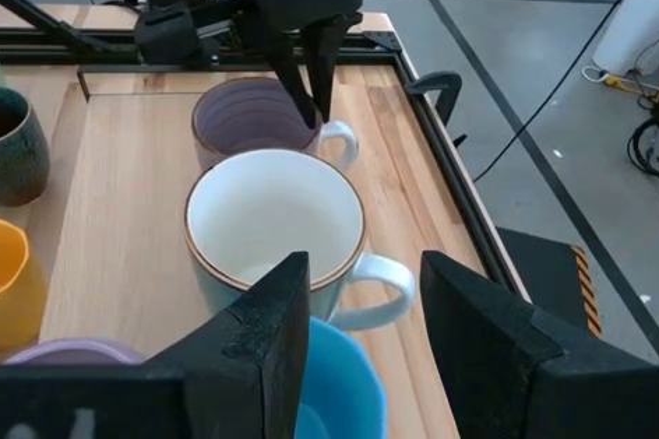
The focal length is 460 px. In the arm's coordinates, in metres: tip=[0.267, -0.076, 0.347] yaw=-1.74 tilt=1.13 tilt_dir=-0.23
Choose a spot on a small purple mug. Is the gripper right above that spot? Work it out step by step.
Small purple mug: at (71, 350)
Spot straight below the gripper: below the picture
Offset right in the picture ≈ -0.113 m
Offset up in the picture ≈ 0.028 m
Picture right, in the arm's axes = (cos(yaw), sin(yaw)) = (cos(-1.74), sin(-1.74)) = (-0.168, -0.986)
Picture up, in the arm's axes = (-sin(yaw), cos(yaw)) = (0.986, -0.168)
Move = offset right · picture right + offset up · picture up = -0.113 · (-0.168, -0.986) + 0.028 · (0.986, -0.168) = (0.047, 0.107) m
Goal = tip + move = (0.267, -0.076) + (0.047, 0.107) = (0.314, 0.031) m
Length of the move = √(0.047² + 0.107²) = 0.117 m
Lined up (within 0.02 m)? 0.117 ≥ 0.02, so no
